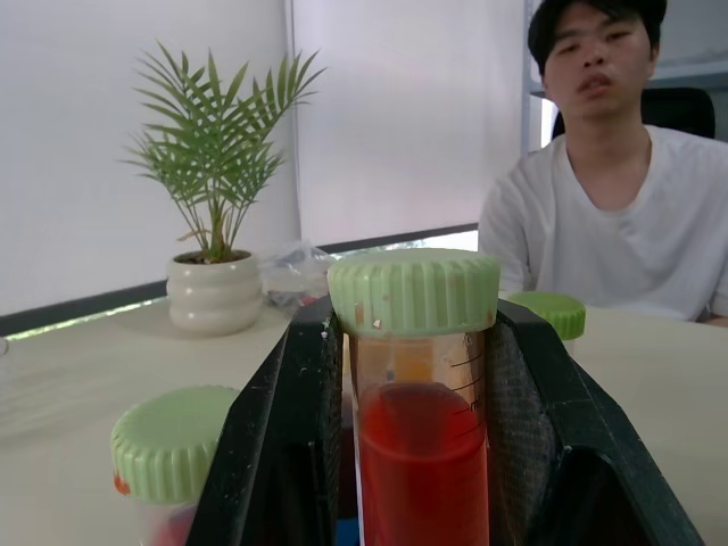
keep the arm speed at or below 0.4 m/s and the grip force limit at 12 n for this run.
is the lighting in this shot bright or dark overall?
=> fairly bright, soft daylight
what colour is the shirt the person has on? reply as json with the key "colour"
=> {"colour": "white"}
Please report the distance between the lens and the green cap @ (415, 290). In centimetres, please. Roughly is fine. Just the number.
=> 7
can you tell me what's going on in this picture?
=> a gripper is holding a capped clear tube of red liquid over a table, with other capped containers, a potted plant and a seated person in view.
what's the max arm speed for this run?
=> the max arm speed is 0.4 m/s.
